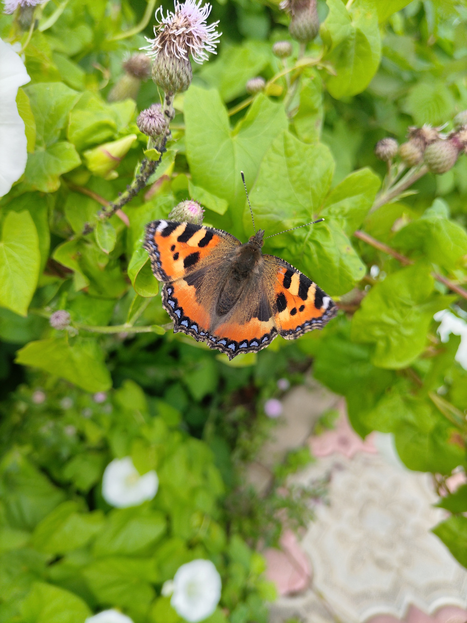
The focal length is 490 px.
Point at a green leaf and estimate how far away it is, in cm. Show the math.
Position in the image: (228, 145)
Edge pixels: (218, 93), (233, 232)
Size in pixels = √((233 − 218)² + (232 − 93)²) = 140 px
Actual size ≈ 3.5 cm
Distance = focal length × actual size / size in pixels = 490 × 3.5 / 140 = 12.2 cm
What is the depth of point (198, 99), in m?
0.12
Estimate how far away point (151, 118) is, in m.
0.10
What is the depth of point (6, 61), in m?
0.10
